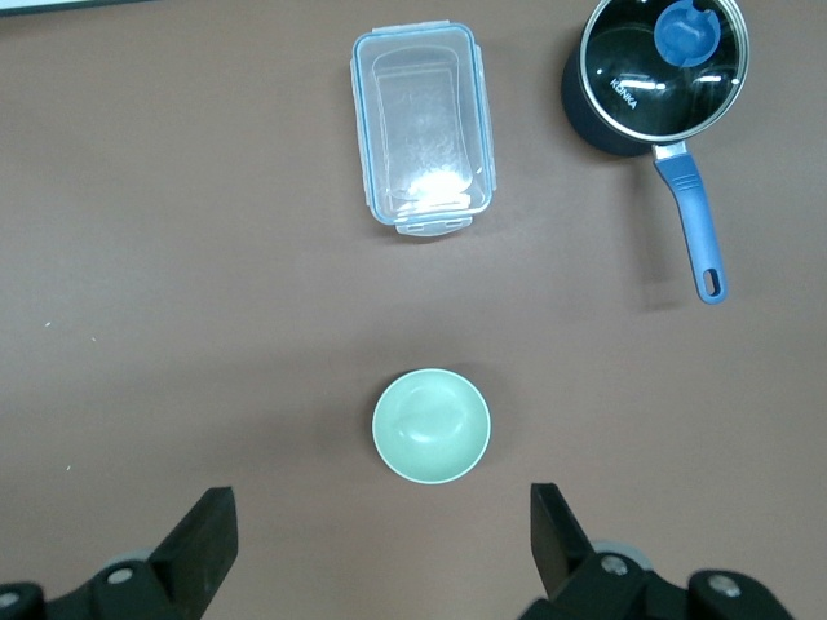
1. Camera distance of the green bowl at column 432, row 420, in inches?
24.4
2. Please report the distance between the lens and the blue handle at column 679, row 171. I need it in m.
0.534
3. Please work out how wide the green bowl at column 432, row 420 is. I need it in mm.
138
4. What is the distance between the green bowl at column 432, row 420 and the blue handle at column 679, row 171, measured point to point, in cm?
39.8
